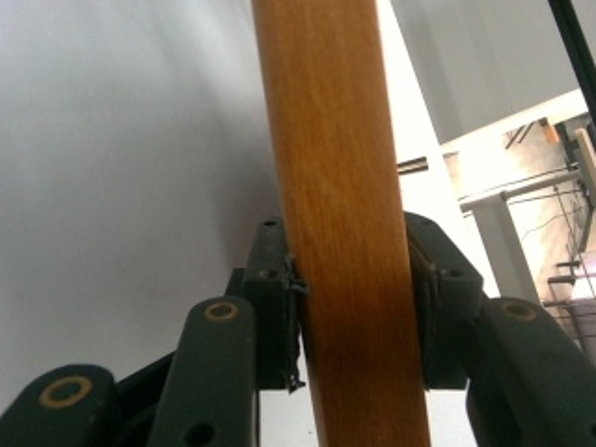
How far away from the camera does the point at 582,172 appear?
1116mm

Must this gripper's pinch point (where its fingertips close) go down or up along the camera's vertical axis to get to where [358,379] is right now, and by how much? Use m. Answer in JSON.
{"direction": "down", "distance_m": 0.027}

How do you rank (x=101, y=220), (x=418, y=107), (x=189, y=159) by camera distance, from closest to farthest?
(x=101, y=220) → (x=189, y=159) → (x=418, y=107)

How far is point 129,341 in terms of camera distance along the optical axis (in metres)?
0.148

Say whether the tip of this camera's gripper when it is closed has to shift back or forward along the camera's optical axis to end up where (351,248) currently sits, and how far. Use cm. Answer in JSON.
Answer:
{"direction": "back", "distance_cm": 2.8}

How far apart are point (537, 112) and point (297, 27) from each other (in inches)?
69.80

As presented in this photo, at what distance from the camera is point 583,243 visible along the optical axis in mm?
2530

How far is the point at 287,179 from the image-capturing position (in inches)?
3.33

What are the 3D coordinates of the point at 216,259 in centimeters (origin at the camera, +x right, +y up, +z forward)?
(-3.7, -1.7, 18.7)

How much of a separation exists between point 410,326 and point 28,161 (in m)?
0.135

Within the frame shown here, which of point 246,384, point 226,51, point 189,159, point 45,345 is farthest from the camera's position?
point 226,51

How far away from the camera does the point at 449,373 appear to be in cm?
8.3

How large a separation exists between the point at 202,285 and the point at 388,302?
0.111 meters

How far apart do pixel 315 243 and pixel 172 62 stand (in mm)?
155

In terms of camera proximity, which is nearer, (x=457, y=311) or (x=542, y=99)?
(x=457, y=311)

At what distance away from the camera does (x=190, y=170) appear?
189 mm

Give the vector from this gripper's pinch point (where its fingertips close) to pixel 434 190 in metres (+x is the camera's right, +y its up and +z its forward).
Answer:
(0.126, 0.039, 0.292)

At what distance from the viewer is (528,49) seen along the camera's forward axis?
4.670 ft

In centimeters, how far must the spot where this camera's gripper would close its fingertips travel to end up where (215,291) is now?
8.8

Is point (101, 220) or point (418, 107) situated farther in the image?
point (418, 107)

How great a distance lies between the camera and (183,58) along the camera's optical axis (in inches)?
8.04

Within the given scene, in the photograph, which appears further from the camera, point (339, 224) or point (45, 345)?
point (45, 345)

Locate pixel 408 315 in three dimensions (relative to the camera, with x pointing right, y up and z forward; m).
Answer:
(0.023, -0.019, 0.084)

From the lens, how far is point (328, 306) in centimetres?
8.4

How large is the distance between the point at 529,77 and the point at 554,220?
1.521 metres

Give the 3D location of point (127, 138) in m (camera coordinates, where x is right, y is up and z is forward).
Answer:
(-0.070, 0.035, 0.169)
